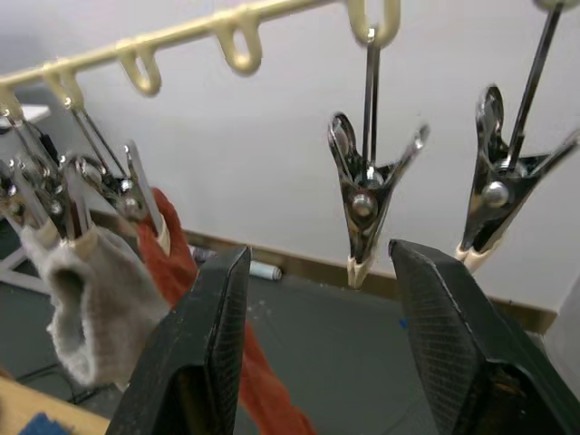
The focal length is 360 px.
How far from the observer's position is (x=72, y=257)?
0.186 meters

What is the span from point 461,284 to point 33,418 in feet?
1.185

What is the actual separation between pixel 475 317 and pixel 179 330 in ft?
0.180

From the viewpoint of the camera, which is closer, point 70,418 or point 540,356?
point 540,356

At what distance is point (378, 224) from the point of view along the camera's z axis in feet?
0.525

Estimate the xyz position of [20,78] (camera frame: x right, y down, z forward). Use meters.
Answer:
(-0.131, -0.066, 0.170)

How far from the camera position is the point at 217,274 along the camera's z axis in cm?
7.9

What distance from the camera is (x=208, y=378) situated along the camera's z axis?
6.1 cm

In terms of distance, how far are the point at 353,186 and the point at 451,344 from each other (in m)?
0.091

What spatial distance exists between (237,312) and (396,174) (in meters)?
0.103

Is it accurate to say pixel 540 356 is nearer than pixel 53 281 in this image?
Yes

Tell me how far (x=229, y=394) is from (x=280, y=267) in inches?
45.48

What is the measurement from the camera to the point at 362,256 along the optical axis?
0.565 feet

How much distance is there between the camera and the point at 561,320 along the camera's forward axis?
864 millimetres

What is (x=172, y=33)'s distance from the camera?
14.3 cm

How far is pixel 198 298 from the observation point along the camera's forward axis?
72mm

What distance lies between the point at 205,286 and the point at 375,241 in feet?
0.357

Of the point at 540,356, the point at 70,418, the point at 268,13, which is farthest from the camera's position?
the point at 70,418

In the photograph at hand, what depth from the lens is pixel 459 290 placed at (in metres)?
0.071

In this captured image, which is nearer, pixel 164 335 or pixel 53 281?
pixel 164 335

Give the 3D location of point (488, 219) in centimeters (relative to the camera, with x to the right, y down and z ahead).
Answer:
(8.9, 0.2, 15.7)

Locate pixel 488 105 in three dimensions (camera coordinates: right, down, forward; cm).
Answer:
(8.5, -4.7, 15.1)

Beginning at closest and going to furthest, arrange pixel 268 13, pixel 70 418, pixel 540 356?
pixel 540 356 < pixel 268 13 < pixel 70 418
